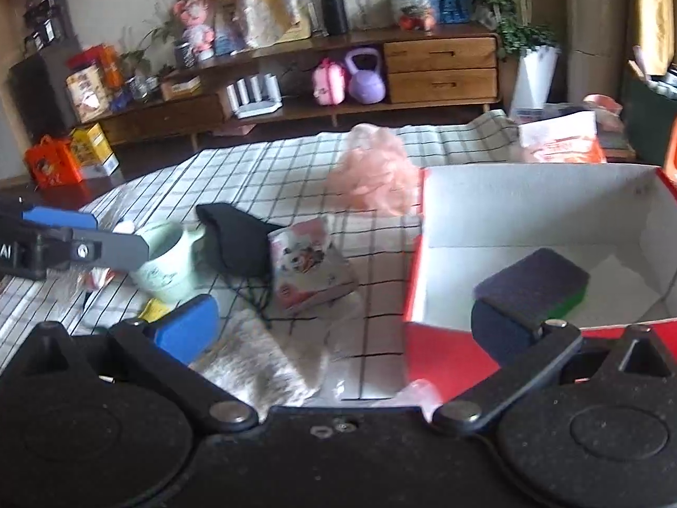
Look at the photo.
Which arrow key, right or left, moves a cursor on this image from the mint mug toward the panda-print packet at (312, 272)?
Right.
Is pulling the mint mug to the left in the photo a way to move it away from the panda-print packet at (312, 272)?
Yes.
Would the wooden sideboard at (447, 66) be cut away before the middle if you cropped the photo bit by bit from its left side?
No.
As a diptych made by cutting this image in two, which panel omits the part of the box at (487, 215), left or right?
Left.
